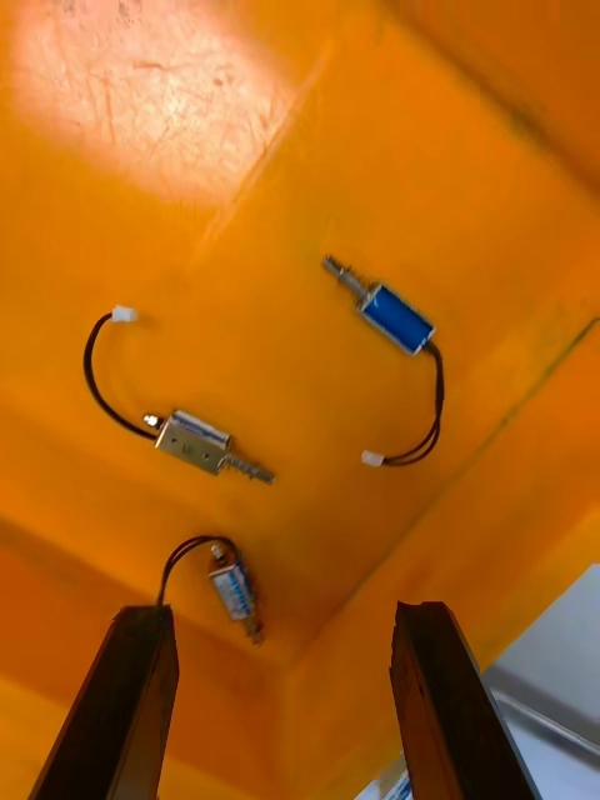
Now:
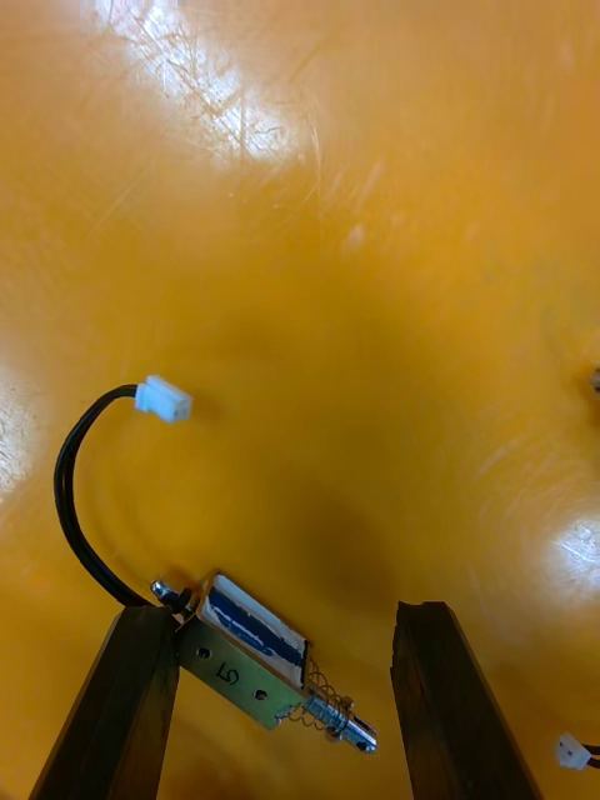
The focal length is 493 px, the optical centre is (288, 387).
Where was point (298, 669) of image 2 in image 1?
[223, 443]
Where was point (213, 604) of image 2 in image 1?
[174, 419]
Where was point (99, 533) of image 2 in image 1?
[113, 400]
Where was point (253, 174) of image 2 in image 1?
[142, 208]
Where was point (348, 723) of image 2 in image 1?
[258, 471]
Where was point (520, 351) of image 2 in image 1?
[288, 261]
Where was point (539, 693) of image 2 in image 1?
[363, 443]
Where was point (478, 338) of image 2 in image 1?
[266, 259]
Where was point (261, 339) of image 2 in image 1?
[166, 283]
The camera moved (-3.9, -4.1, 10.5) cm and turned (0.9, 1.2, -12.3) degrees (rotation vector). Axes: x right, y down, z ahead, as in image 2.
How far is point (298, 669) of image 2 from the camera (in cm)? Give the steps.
Same point in image 1: (223, 443)
Lens distortion: small
Corrected for the turn = (223, 443) rotated by (-0.9, -1.2, 12.3) degrees = (201, 435)
Shift in y = 435 - 669 = -234 px
Pixels from centre = 435 - 387 = 48 px
Depth = (focal length * move down - pixels from centre * move ahead) / shift = (493 * (-4.1) - 48 * 10.5) / (-234) = (-2021.3 - 504) / (-234) = -2525.3 / (-234) = 10.8 cm
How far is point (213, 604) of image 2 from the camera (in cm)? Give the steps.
Same point in image 1: (174, 419)
Lens distortion: small
Corrected for the turn = (174, 419) rotated by (-0.9, -1.2, 12.3) degrees = (158, 401)
Shift in y = 401 - 604 = -203 px
Pixels from centre = 401 - 387 = 14 px
Depth = (focal length * move down - pixels from centre * move ahead) / shift = (493 * (-4.1) - 14 * 10.5) / (-203) = (-2021.3 - 147) / (-203) = -2168.3 / (-203) = 10.7 cm
